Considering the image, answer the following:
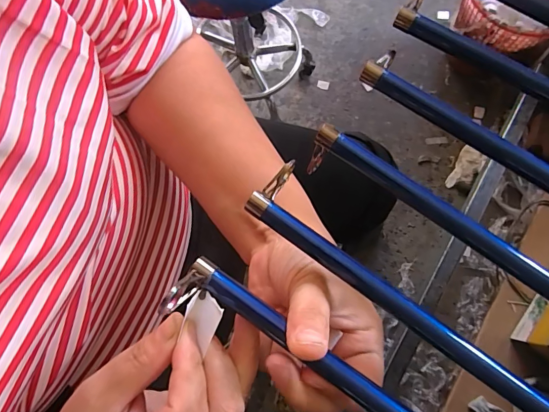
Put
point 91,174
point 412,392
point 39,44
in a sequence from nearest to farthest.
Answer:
point 39,44 → point 91,174 → point 412,392

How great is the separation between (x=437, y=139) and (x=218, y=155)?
3.044 feet

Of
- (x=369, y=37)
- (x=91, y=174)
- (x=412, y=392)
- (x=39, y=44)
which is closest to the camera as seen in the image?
(x=39, y=44)

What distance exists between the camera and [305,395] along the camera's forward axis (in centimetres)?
18.5

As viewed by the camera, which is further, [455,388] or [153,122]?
[455,388]

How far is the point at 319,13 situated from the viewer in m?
1.149

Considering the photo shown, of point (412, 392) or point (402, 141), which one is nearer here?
point (412, 392)

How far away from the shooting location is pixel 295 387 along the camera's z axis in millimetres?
182

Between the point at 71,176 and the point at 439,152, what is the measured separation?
3.338ft

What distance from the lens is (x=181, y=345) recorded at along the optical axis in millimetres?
186

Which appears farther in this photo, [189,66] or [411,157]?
[411,157]

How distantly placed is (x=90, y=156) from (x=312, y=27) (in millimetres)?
1083

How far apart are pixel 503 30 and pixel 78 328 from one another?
100.8 centimetres

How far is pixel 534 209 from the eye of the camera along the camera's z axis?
0.897m

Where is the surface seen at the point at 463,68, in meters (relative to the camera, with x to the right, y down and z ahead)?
(0.544, -0.397, 1.081)

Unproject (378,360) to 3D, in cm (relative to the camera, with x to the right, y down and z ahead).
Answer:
(5.6, 8.2, 20.6)

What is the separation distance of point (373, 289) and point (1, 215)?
17.6 cm

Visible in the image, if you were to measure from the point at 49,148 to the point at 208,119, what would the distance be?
0.114 metres

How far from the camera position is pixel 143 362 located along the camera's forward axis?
186 millimetres

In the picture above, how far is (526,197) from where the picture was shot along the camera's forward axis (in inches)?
38.23

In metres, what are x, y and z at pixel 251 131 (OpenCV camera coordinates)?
(-0.016, -0.054, 0.284)

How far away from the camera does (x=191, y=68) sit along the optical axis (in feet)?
0.974

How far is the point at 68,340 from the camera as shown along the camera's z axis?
25.4cm
